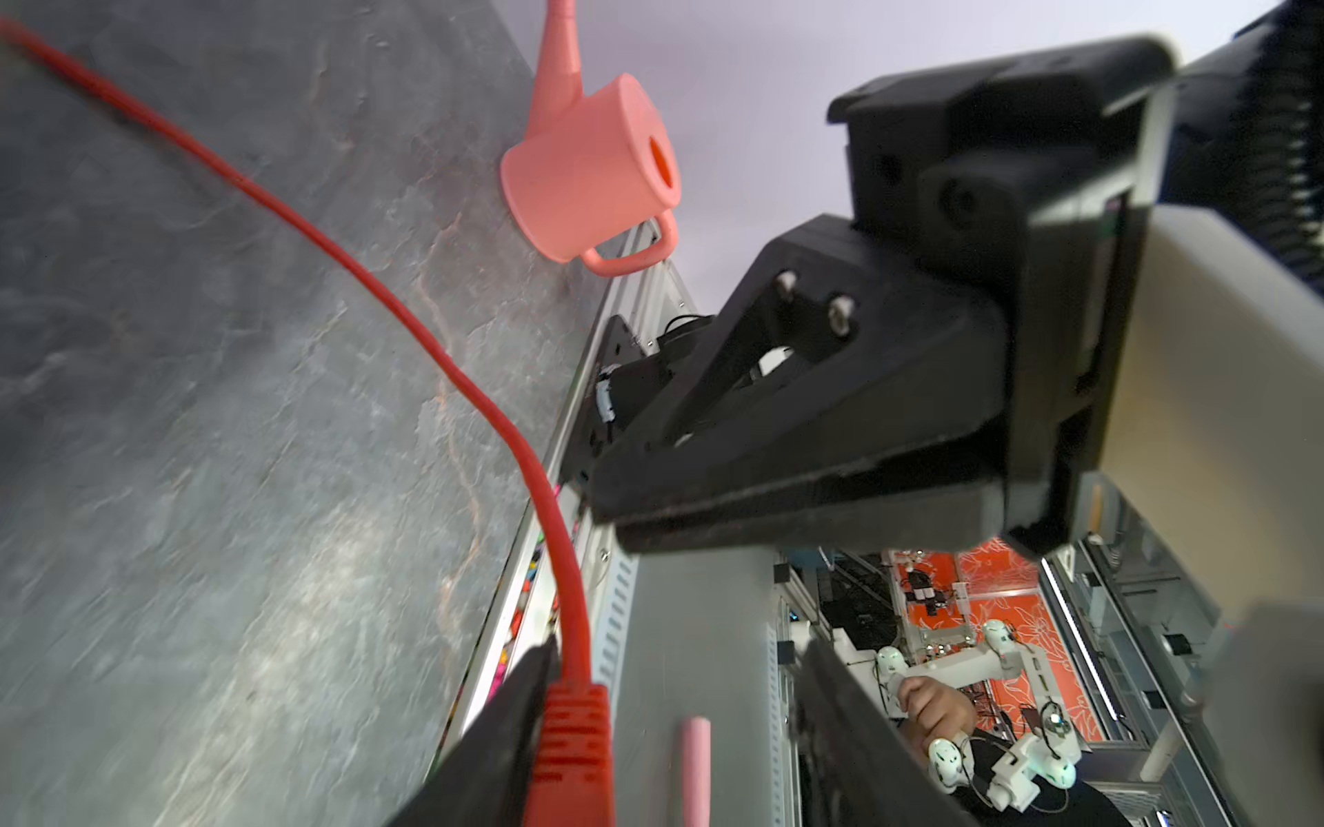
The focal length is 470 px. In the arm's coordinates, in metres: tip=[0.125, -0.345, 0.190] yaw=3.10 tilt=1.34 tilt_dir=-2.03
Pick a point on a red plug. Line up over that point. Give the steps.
Red plug: at (572, 797)
Where the gripper would land: (236, 721)
Offset right in the picture ≈ -0.023 m, after correcting for the viewing angle (in raw pixels, the point is right of the landing spot)
Offset up in the picture ≈ -0.017 m
Picture right, in the arm's axes = (cos(yaw), sin(yaw)) = (cos(3.10), sin(3.10)) = (-0.999, 0.042)
Picture up, in the arm's axes = (-sin(yaw), cos(yaw)) = (-0.042, -0.999)
Move = offset right × picture right + offset up × picture up = -0.023 × (-0.999, 0.042) + (-0.017) × (-0.042, -0.999) = (0.024, 0.016) m
New position = tip + move = (0.125, -0.345) + (0.024, 0.016) = (0.149, -0.329) m
Distance to move = √(0.024² + 0.016²) = 0.029 m
Lined up before the move (within 0.02 m)? 0.029 ≥ 0.02, so no
